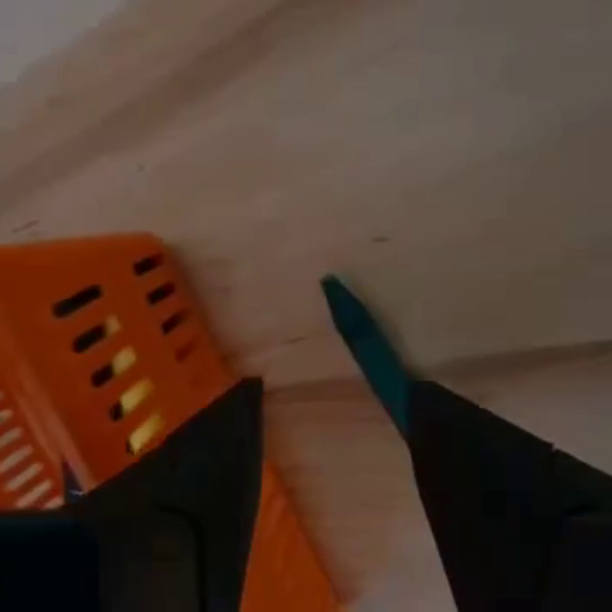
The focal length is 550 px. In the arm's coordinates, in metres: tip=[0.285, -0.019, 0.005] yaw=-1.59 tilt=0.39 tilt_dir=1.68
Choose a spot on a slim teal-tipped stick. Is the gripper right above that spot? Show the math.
Slim teal-tipped stick: at (364, 351)
Where the gripper would land: (366, 368)
Offset right in the picture ~ -0.001 m
Offset up in the picture ~ 0.004 m
Picture right, in the arm's axes = (cos(yaw), sin(yaw)) = (cos(-1.59), sin(-1.59)) = (-0.019, -1.000)
Picture up, in the arm's axes = (-sin(yaw), cos(yaw)) = (1.000, -0.019)
Move = offset right * picture right + offset up * picture up = -0.001 * (-0.019, -1.000) + 0.004 * (1.000, -0.019) = (0.004, 0.001) m
Target = tip + move = (0.285, -0.019) + (0.004, 0.001) = (0.289, -0.018) m
Length of the move = sqrt(0.004**2 + 0.001**2) = 0.004 m
Lined up (within 0.02 m)? 0.004 < 0.02, so yes
